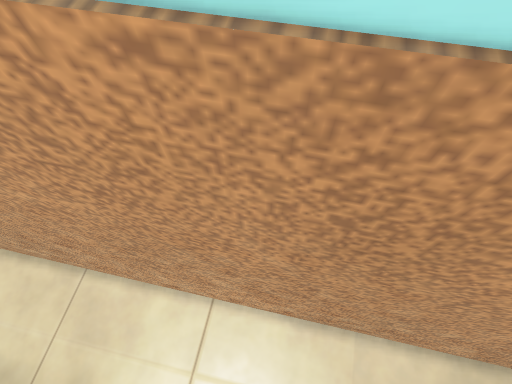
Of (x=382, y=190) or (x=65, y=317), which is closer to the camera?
(x=382, y=190)

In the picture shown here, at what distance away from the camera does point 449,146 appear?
0.20 meters

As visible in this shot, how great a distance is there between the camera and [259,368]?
100.0 centimetres

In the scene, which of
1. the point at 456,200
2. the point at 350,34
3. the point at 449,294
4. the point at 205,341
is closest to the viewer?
the point at 350,34

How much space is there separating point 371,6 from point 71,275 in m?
1.31

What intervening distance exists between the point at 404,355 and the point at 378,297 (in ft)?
1.99

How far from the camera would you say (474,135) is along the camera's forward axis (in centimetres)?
18.7

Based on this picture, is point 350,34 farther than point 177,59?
No

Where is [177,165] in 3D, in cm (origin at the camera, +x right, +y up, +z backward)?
(-7.7, 2.6, -30.3)

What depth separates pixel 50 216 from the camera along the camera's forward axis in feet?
1.94

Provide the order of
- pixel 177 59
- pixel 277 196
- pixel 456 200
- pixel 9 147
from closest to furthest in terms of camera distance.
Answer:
pixel 177 59, pixel 456 200, pixel 277 196, pixel 9 147

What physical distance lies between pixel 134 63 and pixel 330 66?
12.3 cm

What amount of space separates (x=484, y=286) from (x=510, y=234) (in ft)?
0.56

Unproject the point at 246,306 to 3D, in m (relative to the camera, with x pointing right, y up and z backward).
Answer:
(-0.034, -0.404, -1.091)

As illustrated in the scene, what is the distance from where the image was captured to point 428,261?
374mm

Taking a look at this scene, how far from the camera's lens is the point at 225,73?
0.19m

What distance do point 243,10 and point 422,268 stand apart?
0.38m

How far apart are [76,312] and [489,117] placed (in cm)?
128.3

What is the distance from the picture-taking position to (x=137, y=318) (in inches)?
42.45

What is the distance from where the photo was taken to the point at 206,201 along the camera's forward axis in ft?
1.20

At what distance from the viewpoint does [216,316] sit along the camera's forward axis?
3.533 feet

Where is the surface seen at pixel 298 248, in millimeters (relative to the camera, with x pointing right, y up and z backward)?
(60, -80, -437)
